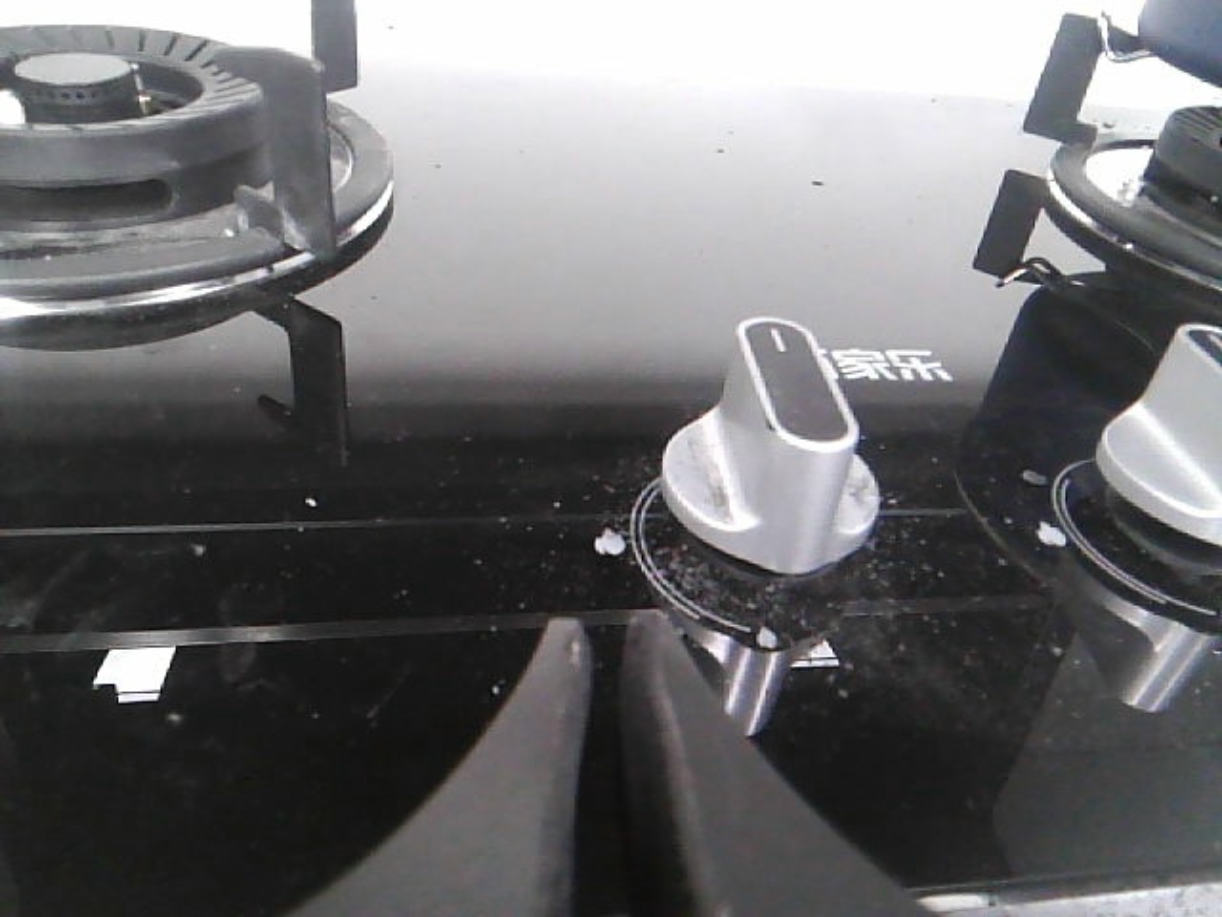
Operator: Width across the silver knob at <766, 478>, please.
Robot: Roughly 3.8 cm.
